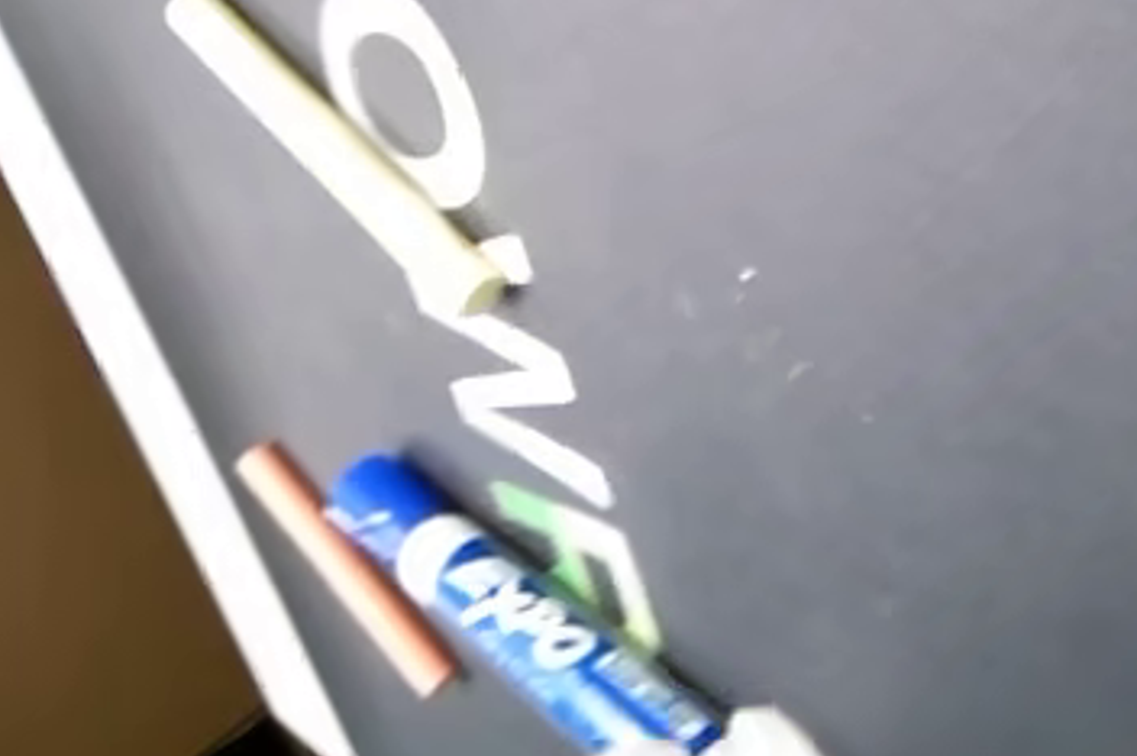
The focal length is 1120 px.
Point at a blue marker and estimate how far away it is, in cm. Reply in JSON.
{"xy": [599, 693], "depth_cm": 18.9}
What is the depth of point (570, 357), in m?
0.174
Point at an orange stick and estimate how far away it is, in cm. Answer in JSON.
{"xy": [385, 612], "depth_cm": 28.0}
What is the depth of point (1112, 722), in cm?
12.6
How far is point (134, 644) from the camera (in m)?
0.528
